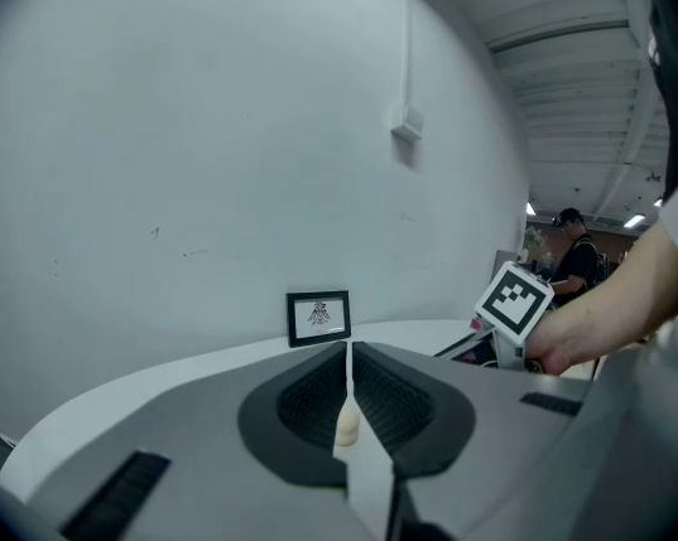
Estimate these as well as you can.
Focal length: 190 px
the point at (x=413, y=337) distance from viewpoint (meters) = 0.50
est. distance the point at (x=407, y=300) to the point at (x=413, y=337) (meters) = 0.15
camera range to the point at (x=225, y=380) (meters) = 0.07
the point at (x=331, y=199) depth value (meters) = 0.40
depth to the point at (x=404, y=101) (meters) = 0.37
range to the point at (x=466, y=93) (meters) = 0.55
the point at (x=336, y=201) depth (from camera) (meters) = 0.41
